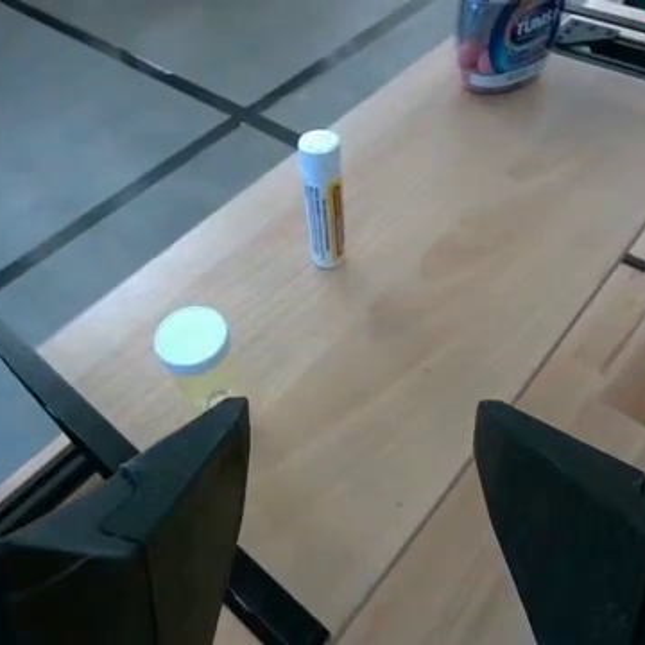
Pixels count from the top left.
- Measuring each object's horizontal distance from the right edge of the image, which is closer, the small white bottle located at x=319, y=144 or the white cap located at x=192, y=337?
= the small white bottle
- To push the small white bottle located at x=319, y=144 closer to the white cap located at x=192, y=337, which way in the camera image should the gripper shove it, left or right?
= left
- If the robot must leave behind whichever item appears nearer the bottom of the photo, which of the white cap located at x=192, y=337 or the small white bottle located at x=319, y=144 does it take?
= the small white bottle
